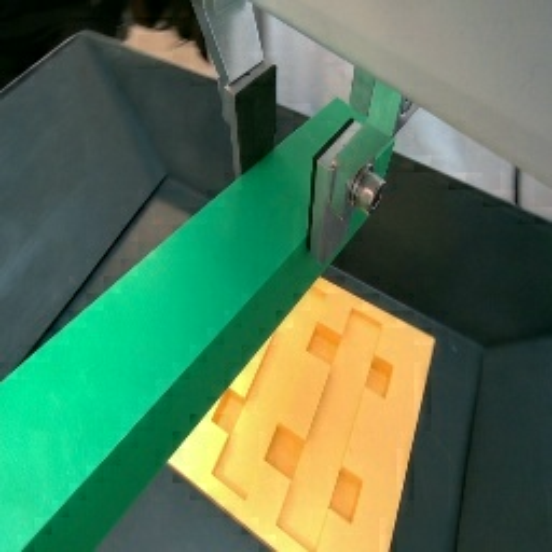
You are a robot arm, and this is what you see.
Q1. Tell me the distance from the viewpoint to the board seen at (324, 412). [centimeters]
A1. 36.7 cm

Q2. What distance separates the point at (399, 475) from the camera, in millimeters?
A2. 328 mm

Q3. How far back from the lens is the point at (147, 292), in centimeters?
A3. 11.5 cm

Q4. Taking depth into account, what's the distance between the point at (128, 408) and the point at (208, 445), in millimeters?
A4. 270 mm

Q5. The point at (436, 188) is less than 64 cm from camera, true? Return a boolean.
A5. true

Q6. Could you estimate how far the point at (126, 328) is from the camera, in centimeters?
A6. 10.8 cm

